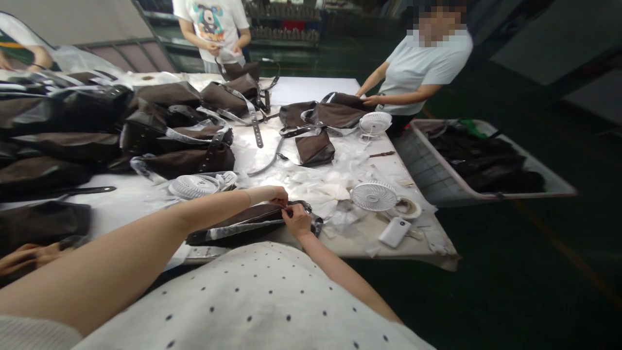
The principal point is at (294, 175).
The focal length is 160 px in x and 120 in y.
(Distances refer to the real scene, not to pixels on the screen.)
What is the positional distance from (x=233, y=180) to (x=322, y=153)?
0.46m

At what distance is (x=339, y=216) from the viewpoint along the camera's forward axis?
0.68 metres

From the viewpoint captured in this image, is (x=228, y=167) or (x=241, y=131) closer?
(x=228, y=167)

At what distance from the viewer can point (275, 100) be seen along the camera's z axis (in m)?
1.24

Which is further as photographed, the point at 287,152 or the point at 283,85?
the point at 283,85

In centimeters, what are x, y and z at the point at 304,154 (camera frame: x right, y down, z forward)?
(5.2, -14.6, 81.5)

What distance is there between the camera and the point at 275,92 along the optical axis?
1313mm

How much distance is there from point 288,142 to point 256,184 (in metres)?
0.41

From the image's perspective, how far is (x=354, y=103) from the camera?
97.6 cm

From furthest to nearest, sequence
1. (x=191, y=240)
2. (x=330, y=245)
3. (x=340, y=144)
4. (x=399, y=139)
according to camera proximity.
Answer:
(x=399, y=139) → (x=340, y=144) → (x=330, y=245) → (x=191, y=240)

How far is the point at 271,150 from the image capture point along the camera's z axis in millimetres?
905

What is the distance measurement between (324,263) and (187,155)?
0.71 m

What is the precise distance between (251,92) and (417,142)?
1.39 m

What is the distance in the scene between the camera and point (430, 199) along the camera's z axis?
1.19m

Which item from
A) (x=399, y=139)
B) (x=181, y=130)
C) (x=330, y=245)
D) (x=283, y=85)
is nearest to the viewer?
(x=330, y=245)

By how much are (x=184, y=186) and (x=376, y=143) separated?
1.06m

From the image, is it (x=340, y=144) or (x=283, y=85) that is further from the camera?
(x=283, y=85)

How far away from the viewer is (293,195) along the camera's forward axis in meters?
0.74

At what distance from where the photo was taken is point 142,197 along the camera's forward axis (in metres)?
0.68

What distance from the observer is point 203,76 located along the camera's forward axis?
1346 millimetres

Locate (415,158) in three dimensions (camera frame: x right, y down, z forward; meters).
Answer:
(1.027, -0.186, 1.324)

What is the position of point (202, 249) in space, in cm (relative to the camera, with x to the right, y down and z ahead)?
(-34.7, 37.2, 58.7)

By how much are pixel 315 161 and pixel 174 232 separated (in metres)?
0.67
